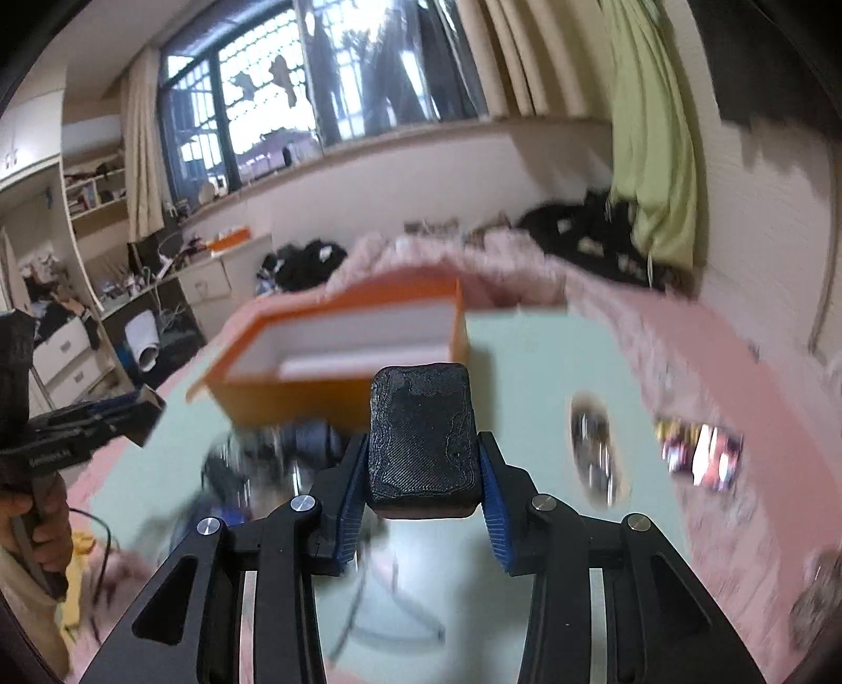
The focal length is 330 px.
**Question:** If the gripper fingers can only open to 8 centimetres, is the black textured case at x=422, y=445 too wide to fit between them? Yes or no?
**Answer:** no

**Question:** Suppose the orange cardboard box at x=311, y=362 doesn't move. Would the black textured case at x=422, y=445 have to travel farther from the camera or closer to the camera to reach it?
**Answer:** farther

